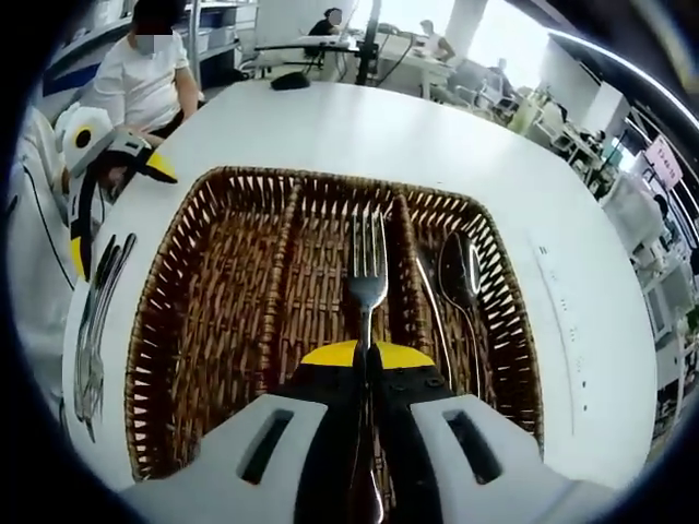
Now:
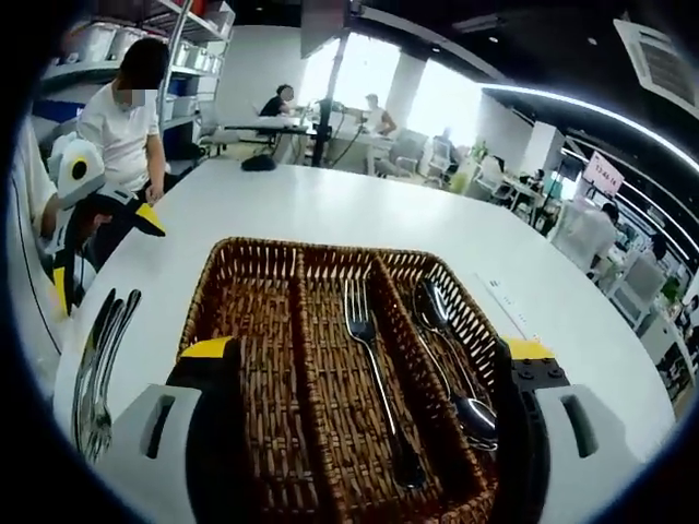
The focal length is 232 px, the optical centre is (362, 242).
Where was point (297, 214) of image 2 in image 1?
[321, 134]
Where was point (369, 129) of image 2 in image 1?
[425, 54]
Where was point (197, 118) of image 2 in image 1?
[237, 46]
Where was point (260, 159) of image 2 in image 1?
[293, 77]
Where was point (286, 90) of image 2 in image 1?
[334, 12]
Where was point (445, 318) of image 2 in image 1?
[475, 290]
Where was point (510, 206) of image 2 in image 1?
[568, 160]
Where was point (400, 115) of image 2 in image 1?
[460, 43]
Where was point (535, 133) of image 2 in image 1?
[601, 93]
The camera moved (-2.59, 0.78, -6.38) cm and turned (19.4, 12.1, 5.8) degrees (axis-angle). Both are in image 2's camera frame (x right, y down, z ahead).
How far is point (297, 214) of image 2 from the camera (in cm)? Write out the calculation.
Match in image 1: (321, 134)
Lens distortion: too large to triangulate
Depth by eye ≈ 38.7 cm
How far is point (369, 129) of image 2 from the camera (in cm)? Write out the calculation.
Match in image 1: (425, 54)
Lens distortion: too large to triangulate
Depth by eye ≈ 212.8 cm
